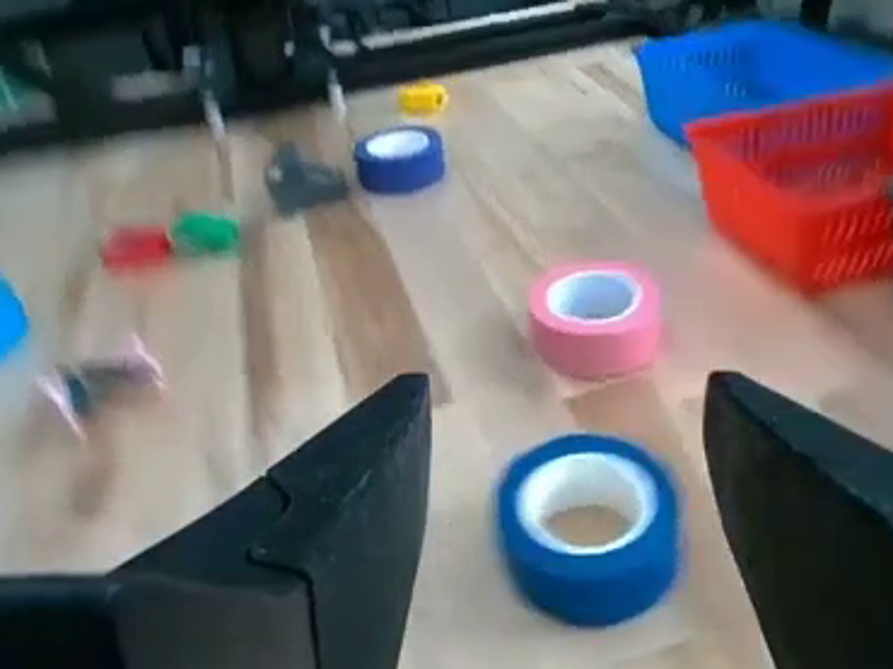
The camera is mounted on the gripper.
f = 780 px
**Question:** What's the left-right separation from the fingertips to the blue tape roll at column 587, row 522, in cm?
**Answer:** Estimate: 1.9 cm right.

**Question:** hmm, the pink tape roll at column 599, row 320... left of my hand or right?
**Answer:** Right.

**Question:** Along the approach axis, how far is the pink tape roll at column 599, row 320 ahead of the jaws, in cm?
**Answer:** Close to 24.1 cm.

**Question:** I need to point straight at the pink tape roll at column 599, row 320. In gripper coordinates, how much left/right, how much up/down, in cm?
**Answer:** Shift 3.4 cm right and 9.7 cm down.

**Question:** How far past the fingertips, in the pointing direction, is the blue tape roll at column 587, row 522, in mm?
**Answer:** 136 mm or so.

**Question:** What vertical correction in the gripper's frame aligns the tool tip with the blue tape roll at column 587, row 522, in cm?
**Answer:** The gripper should go 13.0 cm down.

